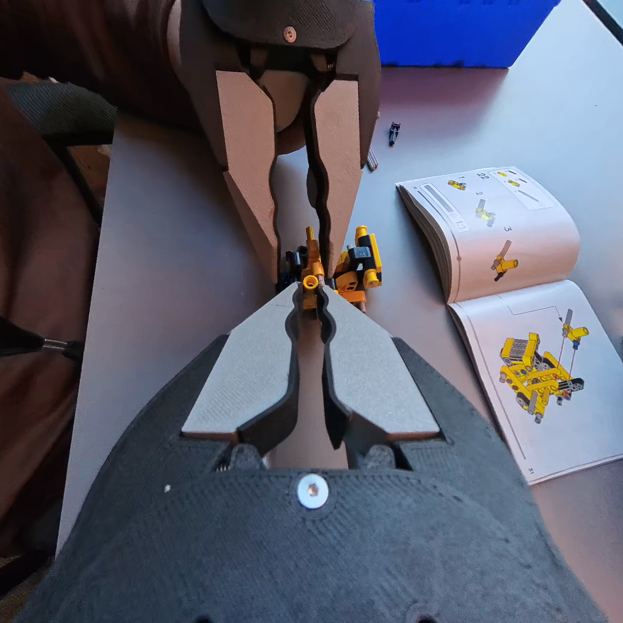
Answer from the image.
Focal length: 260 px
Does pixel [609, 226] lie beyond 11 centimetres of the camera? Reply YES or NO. YES
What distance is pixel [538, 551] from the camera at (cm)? About 4.6 centimetres
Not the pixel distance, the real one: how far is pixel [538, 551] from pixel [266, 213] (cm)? About 14.6 centimetres
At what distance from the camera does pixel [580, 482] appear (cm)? About 15.9 centimetres
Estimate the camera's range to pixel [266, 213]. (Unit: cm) About 13.8 centimetres
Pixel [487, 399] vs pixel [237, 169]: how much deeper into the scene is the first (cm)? About 4.5 centimetres
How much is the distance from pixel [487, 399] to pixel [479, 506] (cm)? About 15.4 centimetres
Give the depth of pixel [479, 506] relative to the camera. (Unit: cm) About 4.8 centimetres
